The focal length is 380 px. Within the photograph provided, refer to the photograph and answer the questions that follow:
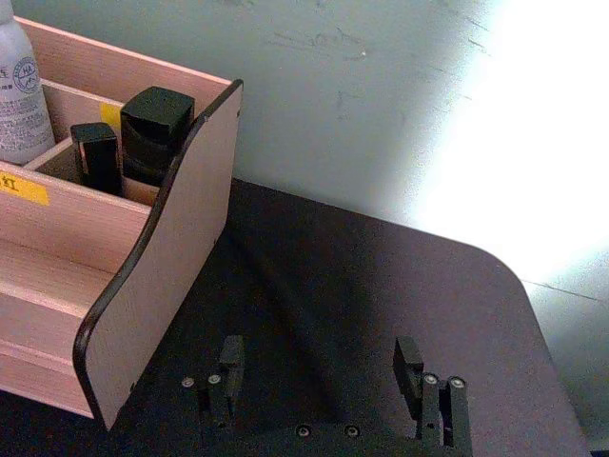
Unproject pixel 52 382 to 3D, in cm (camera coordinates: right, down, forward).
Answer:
(-14.4, 8.9, 21.4)

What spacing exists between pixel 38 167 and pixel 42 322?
0.091 meters

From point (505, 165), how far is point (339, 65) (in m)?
0.193

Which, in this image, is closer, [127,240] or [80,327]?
[80,327]

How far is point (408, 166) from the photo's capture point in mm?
385

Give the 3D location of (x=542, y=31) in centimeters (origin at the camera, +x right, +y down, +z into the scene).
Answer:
(19.0, -15.6, 29.4)

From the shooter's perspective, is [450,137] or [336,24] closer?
[336,24]

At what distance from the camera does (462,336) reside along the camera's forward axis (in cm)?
31.3

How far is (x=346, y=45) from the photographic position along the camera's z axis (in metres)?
0.319

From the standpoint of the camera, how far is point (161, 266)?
21.1cm

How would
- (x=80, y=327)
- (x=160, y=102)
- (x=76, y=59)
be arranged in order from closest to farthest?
(x=80, y=327), (x=160, y=102), (x=76, y=59)

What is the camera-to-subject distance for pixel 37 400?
0.690 feet

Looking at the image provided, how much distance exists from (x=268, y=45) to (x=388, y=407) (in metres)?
0.305

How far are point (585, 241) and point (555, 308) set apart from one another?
0.388 ft

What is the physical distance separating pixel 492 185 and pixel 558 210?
81 mm

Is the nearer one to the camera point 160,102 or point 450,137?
point 160,102

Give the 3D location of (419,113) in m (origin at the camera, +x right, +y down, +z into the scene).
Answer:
(0.109, -0.107, 0.349)

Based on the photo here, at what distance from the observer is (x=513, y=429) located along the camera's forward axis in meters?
0.261

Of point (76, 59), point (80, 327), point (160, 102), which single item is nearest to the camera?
point (80, 327)

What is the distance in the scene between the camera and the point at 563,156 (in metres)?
0.358

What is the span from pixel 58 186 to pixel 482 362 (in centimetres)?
31.9

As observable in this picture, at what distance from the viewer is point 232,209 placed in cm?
36.4

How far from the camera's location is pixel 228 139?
0.269 meters
